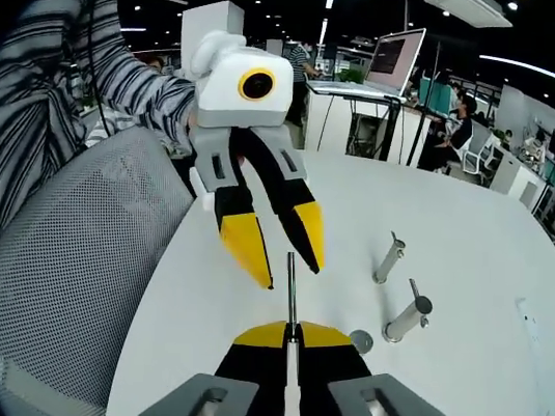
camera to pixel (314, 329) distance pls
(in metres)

About 0.098 metres.

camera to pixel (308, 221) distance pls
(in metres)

About 0.145 metres.

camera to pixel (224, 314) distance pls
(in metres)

About 0.197 metres.

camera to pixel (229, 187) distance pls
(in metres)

About 0.141 metres.

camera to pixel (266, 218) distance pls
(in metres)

About 0.319 metres.

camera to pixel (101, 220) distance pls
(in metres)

About 0.202 metres.

